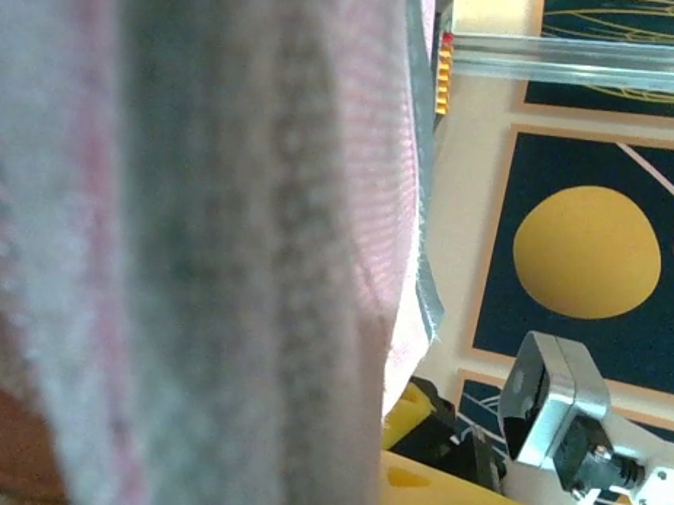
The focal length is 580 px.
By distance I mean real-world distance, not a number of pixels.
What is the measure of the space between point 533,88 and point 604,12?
135 mm

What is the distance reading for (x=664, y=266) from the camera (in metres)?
0.74

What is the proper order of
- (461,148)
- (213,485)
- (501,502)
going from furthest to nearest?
(461,148) > (501,502) > (213,485)

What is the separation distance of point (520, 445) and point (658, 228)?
637 mm

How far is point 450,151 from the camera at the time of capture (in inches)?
32.79

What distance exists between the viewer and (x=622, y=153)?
2.549 feet

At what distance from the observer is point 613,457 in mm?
197

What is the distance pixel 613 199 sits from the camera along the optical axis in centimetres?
76.9

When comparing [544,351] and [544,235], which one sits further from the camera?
[544,235]

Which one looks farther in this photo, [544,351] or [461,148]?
[461,148]

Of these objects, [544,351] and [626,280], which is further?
[626,280]

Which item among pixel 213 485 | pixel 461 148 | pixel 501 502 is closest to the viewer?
pixel 213 485

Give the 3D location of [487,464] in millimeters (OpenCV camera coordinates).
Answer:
(66, 93, 252)

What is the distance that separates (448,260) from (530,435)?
0.60m

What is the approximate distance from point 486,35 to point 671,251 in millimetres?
380

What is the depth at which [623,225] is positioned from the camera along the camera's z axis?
0.76 metres

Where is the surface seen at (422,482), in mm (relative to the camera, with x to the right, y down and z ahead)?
(12, 31, 78)

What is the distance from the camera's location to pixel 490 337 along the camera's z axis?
0.77 metres

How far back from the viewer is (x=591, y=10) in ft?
2.36

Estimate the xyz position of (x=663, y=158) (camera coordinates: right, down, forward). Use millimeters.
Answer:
(424, -122, 762)

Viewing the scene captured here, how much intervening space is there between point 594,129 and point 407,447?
66.7 cm

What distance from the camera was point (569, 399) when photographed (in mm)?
206

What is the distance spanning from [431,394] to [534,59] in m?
0.67
